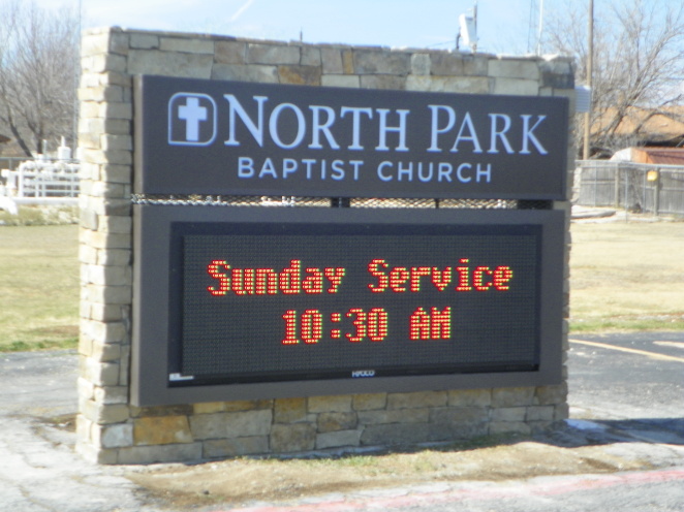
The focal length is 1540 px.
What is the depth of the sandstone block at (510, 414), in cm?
825.9
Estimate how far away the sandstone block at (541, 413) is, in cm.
798.7
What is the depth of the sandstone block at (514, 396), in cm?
816.7
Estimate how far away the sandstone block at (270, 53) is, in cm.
744.7
